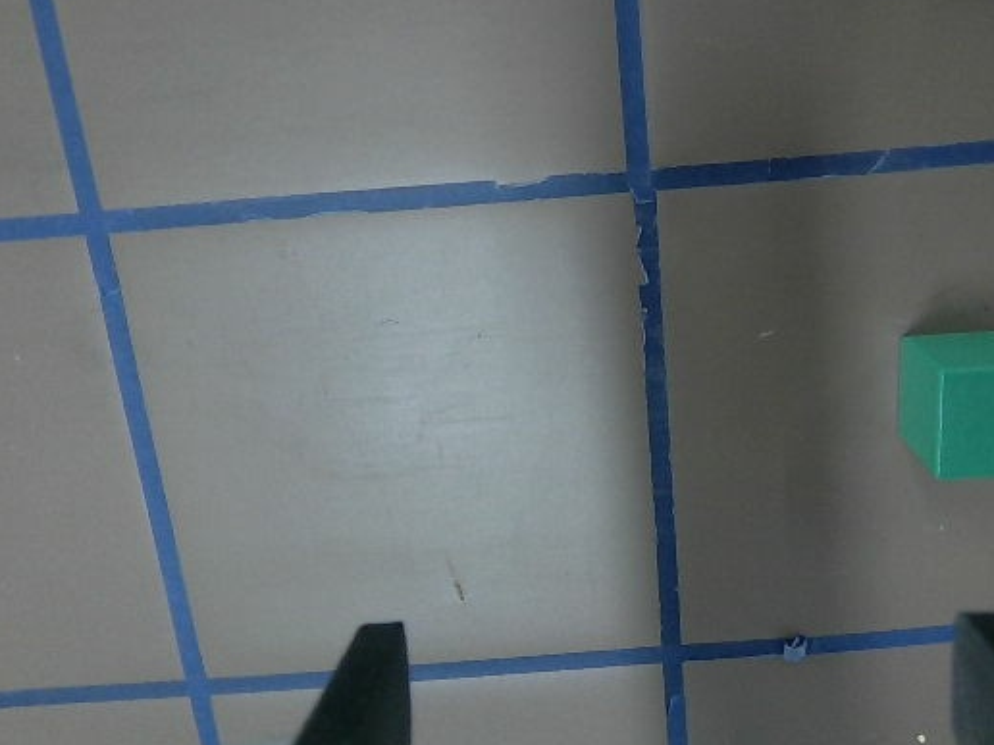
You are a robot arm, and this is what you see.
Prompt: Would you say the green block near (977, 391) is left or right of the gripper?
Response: Right, that's it.

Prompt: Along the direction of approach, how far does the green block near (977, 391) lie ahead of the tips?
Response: Around 0.204 m to go.

